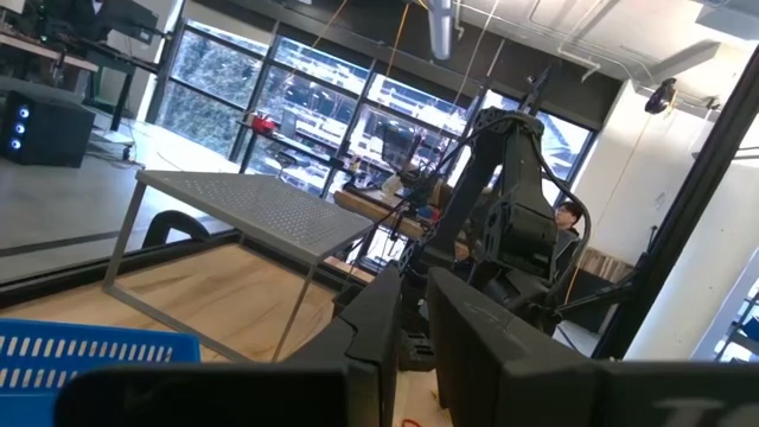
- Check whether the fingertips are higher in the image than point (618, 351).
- yes
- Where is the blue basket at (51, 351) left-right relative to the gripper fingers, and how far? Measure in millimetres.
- 266 mm to the left
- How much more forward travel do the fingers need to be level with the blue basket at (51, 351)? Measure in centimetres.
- 14.3 cm
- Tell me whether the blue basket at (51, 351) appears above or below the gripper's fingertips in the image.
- below
